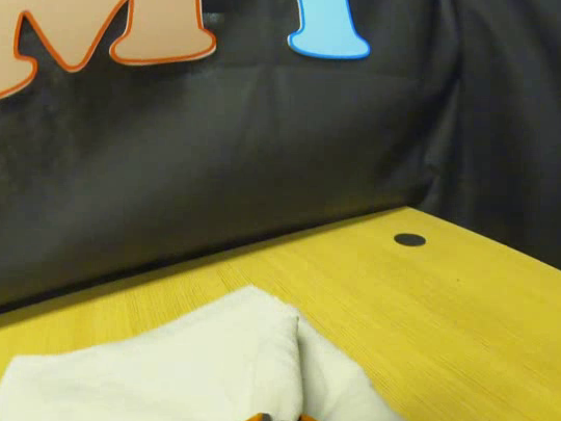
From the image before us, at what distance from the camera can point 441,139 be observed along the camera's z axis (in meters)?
0.615

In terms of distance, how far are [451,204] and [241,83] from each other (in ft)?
1.736

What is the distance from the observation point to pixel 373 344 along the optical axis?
284 millimetres

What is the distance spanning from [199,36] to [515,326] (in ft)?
1.758

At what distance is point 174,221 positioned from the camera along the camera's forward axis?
1.423 ft

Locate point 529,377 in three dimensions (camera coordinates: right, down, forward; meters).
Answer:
(0.237, 0.163, 0.209)

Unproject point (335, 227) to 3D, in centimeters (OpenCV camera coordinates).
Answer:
(9.4, 3.1, 57.0)

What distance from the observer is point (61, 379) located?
0.714 ft

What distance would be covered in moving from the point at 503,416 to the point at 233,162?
0.445 meters

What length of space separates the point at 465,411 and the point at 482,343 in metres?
0.098

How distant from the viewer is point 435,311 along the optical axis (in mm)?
326

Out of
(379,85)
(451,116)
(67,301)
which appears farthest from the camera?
(451,116)

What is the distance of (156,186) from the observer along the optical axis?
15.86 inches

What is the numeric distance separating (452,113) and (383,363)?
61.2 cm

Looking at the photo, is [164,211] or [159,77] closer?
[159,77]

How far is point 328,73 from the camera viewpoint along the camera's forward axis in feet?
1.514

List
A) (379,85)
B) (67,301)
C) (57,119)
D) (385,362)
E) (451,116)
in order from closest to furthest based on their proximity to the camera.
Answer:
(385,362) → (57,119) → (67,301) → (379,85) → (451,116)

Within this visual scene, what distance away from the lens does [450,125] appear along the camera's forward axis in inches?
24.62

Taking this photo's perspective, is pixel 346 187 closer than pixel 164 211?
No

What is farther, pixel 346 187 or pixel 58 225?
pixel 346 187

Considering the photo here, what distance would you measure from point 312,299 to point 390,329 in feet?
0.330

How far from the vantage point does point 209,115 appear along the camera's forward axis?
40.4 cm

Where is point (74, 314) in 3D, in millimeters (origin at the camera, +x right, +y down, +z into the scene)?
(-282, 143, 366)
